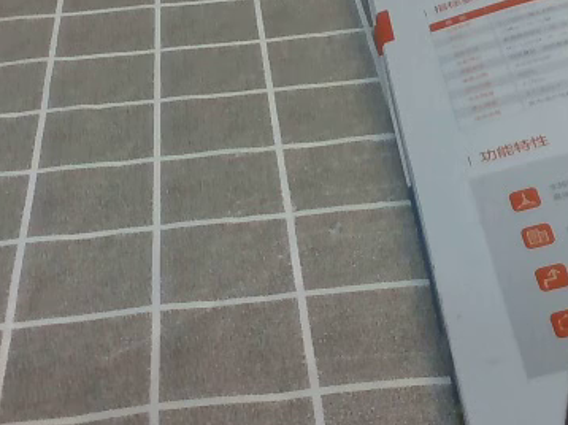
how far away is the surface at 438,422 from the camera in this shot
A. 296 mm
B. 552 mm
A
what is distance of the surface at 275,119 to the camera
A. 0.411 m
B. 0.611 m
A
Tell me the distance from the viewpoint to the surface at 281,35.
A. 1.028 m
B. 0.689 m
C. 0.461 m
C
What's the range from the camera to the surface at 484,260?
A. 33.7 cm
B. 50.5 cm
A
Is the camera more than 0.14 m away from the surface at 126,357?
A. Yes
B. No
A
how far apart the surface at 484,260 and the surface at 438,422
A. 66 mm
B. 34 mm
A
